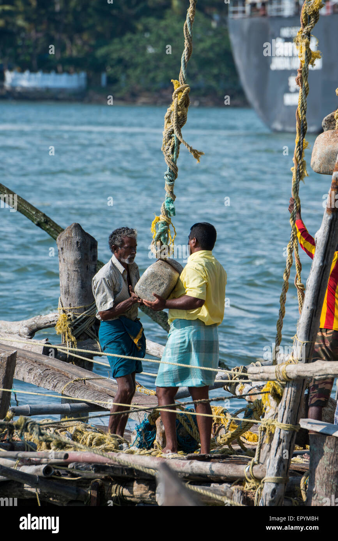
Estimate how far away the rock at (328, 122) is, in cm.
1086.7
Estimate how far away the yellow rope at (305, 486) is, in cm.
860.9
